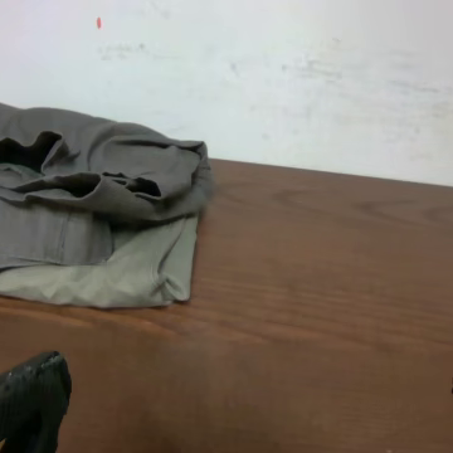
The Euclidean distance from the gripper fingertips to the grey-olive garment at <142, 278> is 23.4 cm.
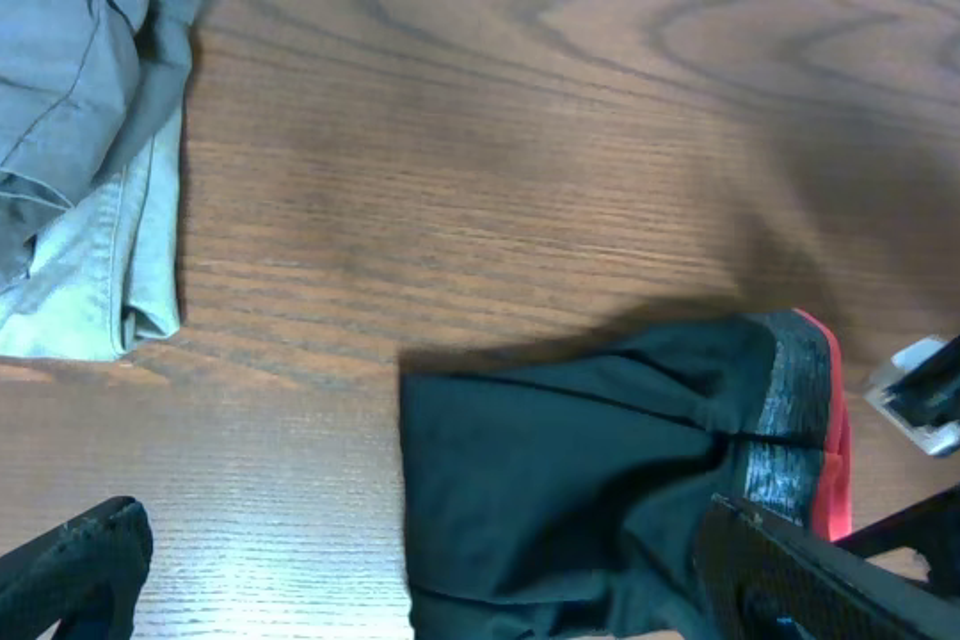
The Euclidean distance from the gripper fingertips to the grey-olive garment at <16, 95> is 26.7 cm.
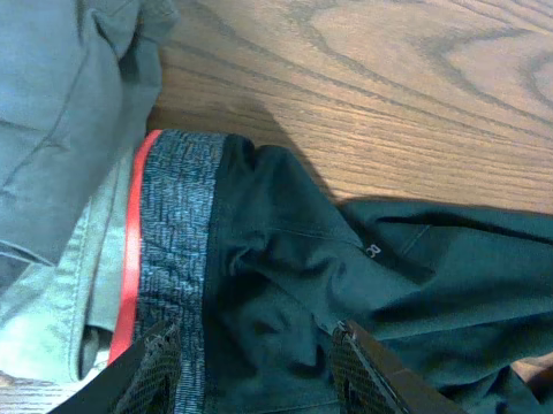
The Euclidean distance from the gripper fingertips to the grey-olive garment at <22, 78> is 14.0 cm.
